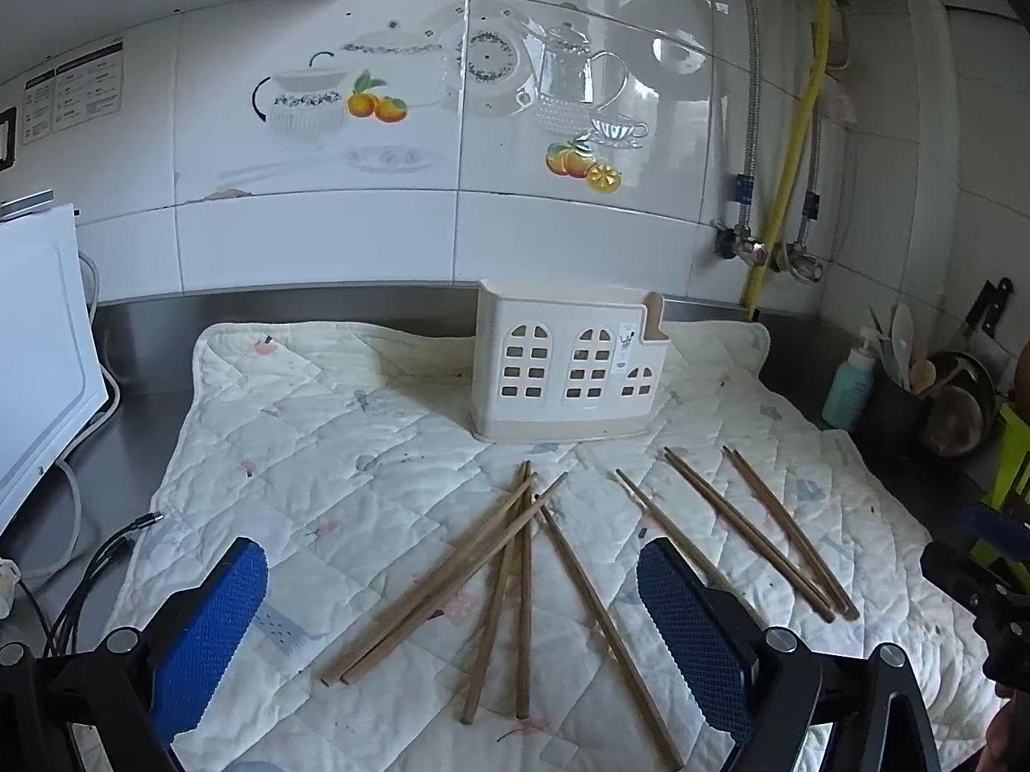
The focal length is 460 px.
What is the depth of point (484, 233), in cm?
50.6
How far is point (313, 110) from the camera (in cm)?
40.4
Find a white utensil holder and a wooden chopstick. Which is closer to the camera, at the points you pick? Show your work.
White utensil holder: at (567, 362), depth ≈ 40.7 cm
Wooden chopstick: at (650, 713), depth ≈ 19.7 cm
Depths: 19.7 < 40.7
Answer: wooden chopstick
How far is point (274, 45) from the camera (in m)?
0.354
